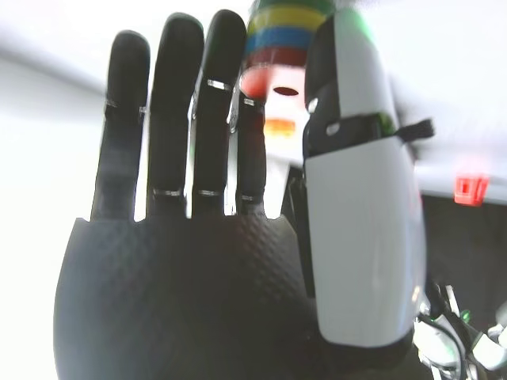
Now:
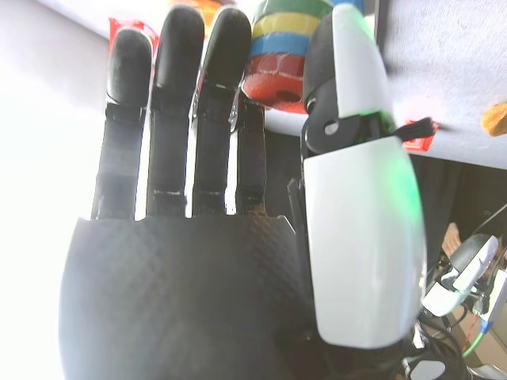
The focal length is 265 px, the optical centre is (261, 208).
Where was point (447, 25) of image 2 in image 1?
[448, 123]
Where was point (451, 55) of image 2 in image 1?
[463, 138]
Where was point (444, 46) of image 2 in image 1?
[454, 133]
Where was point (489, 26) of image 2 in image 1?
[482, 123]
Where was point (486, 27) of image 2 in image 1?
[480, 123]
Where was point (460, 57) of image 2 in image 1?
[471, 139]
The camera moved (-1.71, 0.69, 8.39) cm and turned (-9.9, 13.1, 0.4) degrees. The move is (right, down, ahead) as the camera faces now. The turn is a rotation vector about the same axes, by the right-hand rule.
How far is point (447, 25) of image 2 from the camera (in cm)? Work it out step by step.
Match in image 1: (448, 123)
Lens distortion: too large to triangulate
Estimated depth ~ 19.8 cm
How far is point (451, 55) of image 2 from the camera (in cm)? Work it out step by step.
Match in image 1: (463, 138)
Lens distortion: too large to triangulate
Estimated depth ~ 23.7 cm
